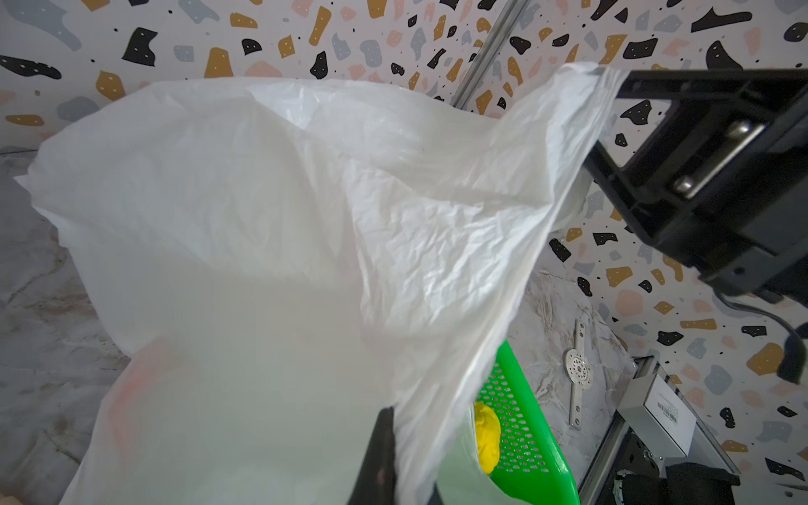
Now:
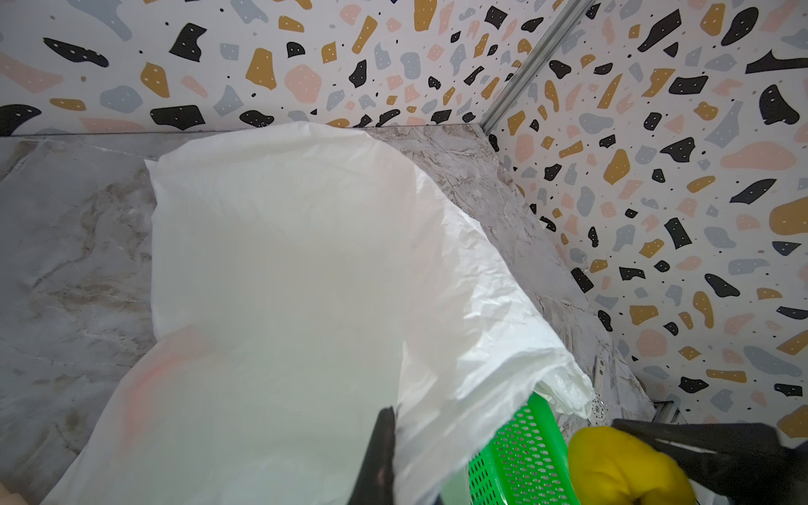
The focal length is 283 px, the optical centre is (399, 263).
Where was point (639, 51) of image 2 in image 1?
[592, 20]
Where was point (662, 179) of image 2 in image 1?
[624, 143]
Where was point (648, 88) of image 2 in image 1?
[604, 56]
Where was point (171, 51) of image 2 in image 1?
[123, 57]
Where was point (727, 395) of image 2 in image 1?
[700, 343]
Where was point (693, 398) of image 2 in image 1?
[671, 350]
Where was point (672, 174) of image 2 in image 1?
[633, 137]
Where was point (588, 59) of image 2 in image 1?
[546, 32]
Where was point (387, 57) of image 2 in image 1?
[346, 47]
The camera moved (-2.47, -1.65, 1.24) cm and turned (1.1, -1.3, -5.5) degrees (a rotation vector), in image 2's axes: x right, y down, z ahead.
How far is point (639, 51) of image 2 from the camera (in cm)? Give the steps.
In image 1: (592, 20)
Lens distortion: small, but non-square pixels can throw off triangulation
Depth by eye ≈ 50.7 cm
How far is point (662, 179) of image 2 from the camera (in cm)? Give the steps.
In image 1: (624, 143)
Lens distortion: small
Without the rotation = (624, 143) rotated by (-1.1, 1.3, 5.5) degrees = (643, 170)
Disparity in x = 643 − 662 = -19 px
Pixels from centre = 643 − 399 = 244 px
Depth = (focal length × move right − pixels from centre × move ahead) / disparity = (283 × (-2.47) − 244 × 1.24) / (-19) = (-699.01 − 302.56) / (-19) = -1001.57 / (-19) = 52.7 cm
